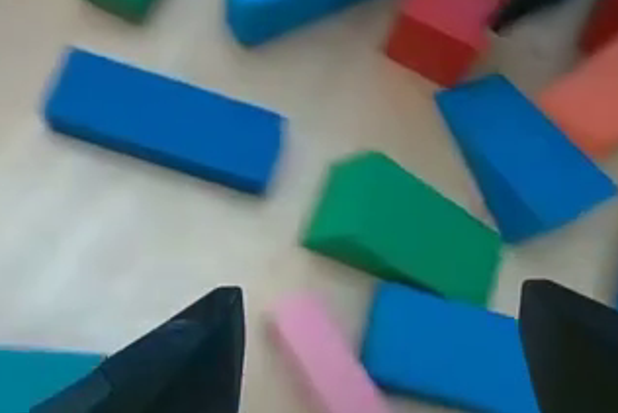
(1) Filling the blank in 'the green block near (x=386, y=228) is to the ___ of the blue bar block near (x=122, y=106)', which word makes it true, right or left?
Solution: right
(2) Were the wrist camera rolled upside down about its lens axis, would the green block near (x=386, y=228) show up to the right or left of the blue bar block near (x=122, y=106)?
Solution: left
